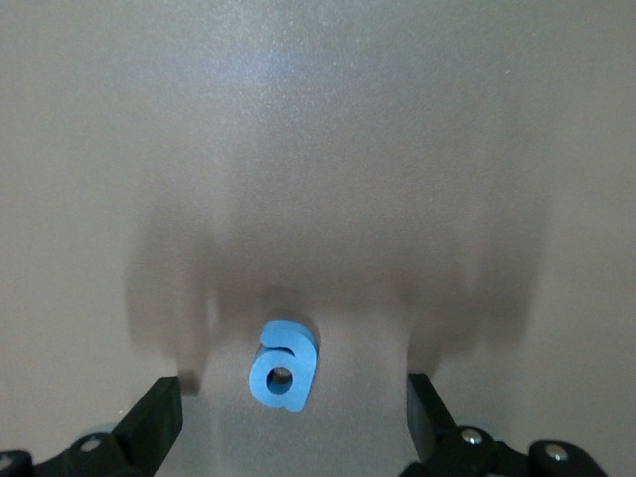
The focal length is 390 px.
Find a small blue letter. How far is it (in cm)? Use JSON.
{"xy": [283, 370], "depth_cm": 15.1}
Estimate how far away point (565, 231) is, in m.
0.142
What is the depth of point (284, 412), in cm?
15.5
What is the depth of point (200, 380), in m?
0.153
